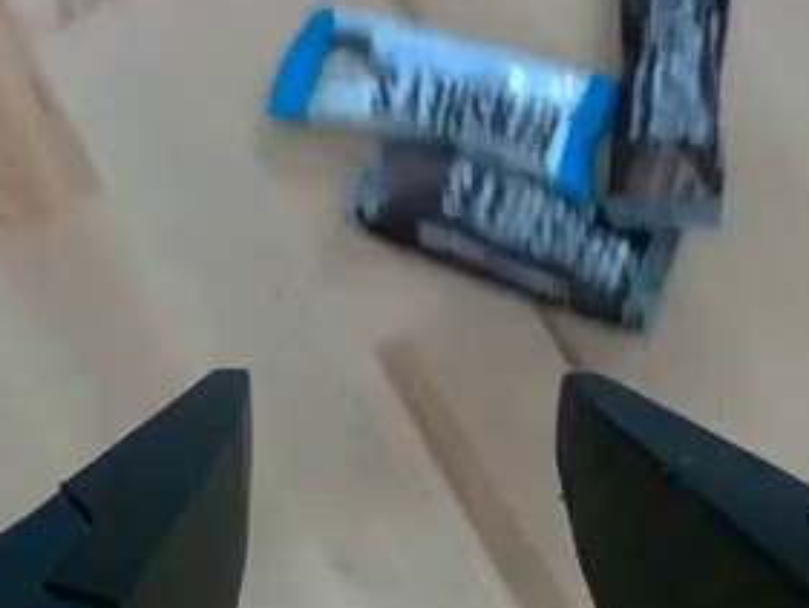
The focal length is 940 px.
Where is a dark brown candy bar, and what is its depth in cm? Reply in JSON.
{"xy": [456, 208], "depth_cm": 24.6}
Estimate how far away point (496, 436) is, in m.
0.250
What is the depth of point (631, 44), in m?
0.250
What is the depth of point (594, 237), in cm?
24.1
